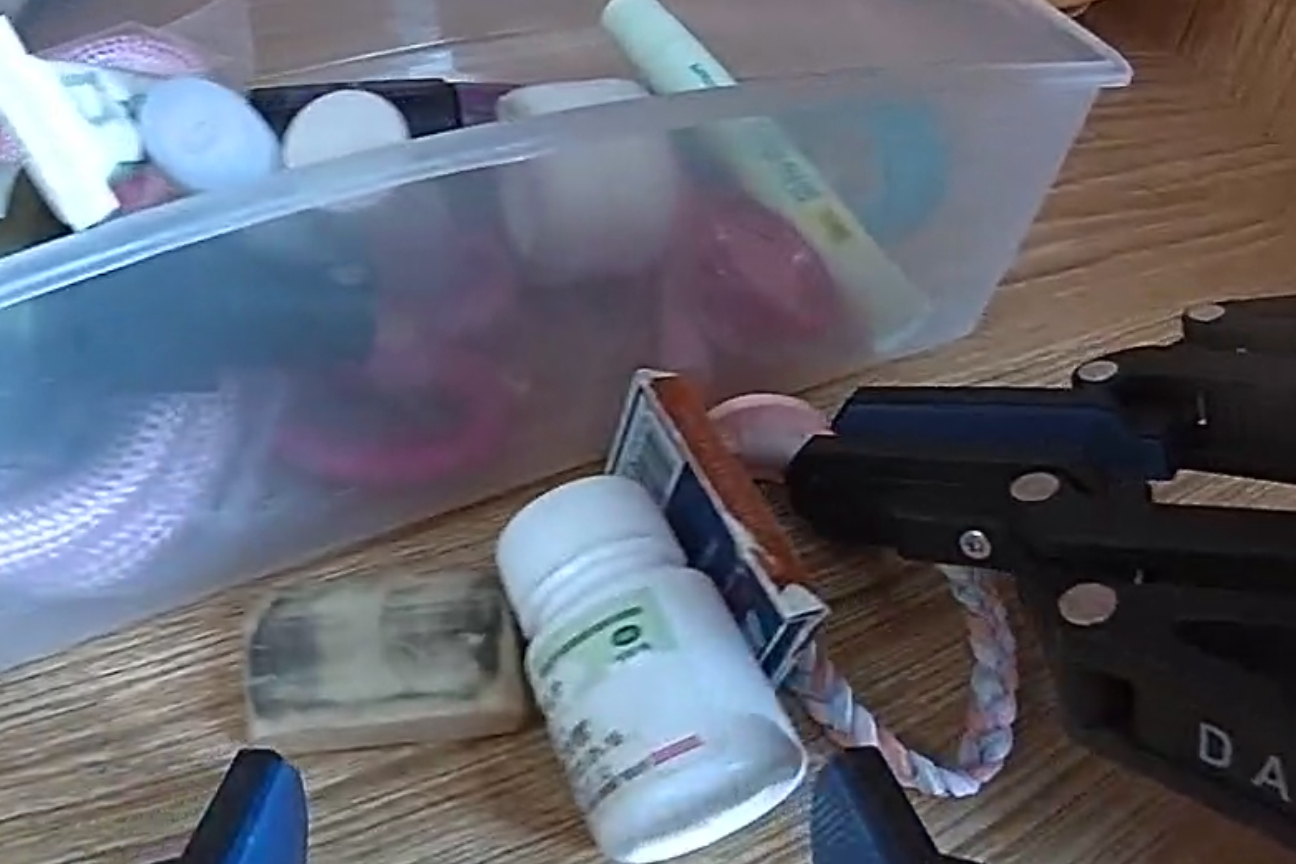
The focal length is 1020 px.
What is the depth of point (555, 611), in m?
0.135
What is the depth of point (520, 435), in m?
0.162
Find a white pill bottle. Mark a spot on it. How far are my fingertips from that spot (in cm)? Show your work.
Where the fingertips would meet: pixel (559, 776), depth: about 13.1 cm
White pill bottle: pixel (677, 745), depth: about 12.0 cm
Ahead = object depth - fingertip depth = 12.0 - 13.1 = -1.1 cm
Right of the fingertips: about 1.4 cm
Down from the fingertips: about -0.7 cm
Straight-line distance = sqrt(ahead^2 + right^2 + down^2) = sqrt((-1.1)^2 + 1.4^2 + (-0.7)^2) = 1.9 cm
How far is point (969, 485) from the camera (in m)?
0.138
